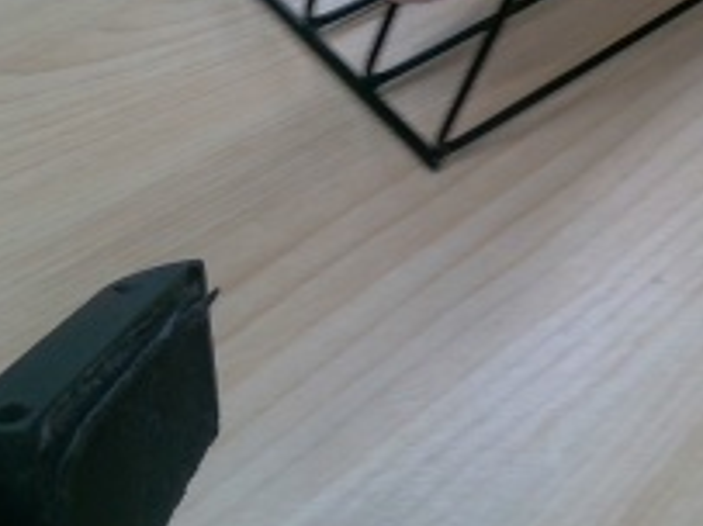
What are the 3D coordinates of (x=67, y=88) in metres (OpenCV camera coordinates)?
(-0.081, -0.051, 0.228)

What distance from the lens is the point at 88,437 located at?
70 mm

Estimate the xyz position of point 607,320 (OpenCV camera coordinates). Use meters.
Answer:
(0.063, 0.014, 0.180)

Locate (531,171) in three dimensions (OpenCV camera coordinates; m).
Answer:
(0.050, -0.026, 0.205)

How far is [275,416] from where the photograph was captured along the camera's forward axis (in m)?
0.17

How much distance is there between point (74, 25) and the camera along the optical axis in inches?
9.50

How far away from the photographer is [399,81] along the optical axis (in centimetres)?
22.4

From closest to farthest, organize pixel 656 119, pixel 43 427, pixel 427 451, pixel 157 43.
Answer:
1. pixel 43 427
2. pixel 427 451
3. pixel 656 119
4. pixel 157 43

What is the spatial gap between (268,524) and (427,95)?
126 mm

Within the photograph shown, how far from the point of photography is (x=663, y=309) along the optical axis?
0.18m

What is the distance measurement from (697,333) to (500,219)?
0.06 metres

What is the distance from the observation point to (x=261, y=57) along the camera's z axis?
23.1 centimetres

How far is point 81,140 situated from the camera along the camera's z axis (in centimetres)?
21.8

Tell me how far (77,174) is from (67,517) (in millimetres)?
159

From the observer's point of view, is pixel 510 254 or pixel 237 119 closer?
pixel 510 254

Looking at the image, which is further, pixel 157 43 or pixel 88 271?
pixel 157 43

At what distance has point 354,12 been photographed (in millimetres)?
240

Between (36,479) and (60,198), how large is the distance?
6.12 inches

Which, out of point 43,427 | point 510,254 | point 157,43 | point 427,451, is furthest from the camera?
point 157,43

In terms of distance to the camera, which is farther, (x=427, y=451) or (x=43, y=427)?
(x=427, y=451)

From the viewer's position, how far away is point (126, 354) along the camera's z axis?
79 mm

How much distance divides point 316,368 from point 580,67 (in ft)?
0.40
